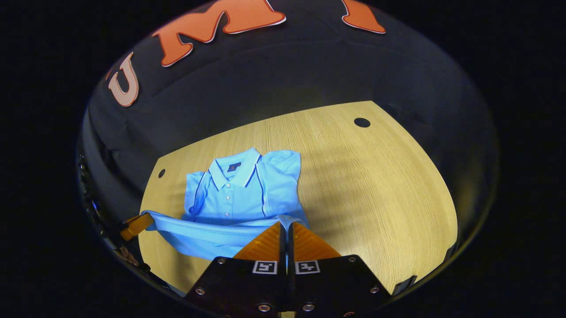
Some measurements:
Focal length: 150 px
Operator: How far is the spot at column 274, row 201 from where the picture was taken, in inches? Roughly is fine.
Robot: 11in
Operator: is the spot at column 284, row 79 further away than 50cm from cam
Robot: Nope
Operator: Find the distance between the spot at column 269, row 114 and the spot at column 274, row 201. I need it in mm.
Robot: 351mm
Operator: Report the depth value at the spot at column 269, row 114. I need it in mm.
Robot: 476mm
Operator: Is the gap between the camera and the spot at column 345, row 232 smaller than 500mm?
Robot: Yep
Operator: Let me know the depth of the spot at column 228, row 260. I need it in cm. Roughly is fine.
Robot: 6cm
